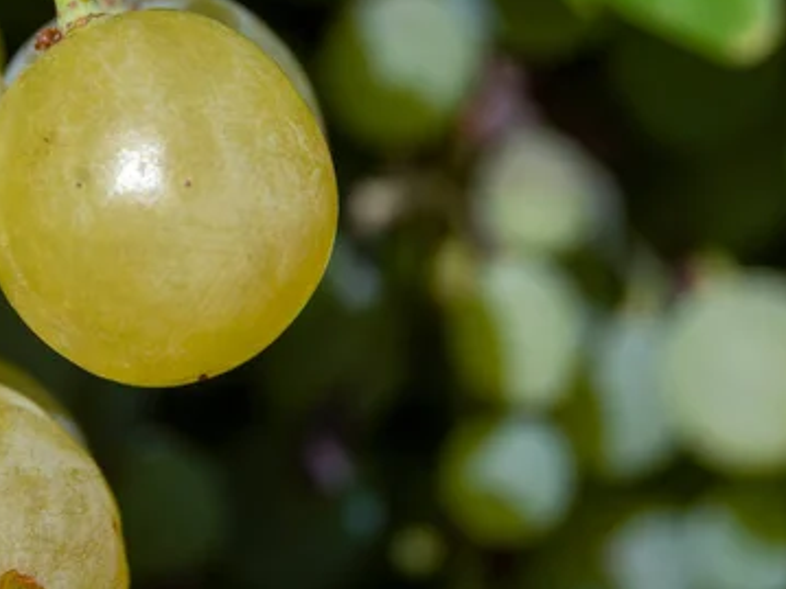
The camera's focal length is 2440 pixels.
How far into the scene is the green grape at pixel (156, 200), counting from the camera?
10.8 centimeters

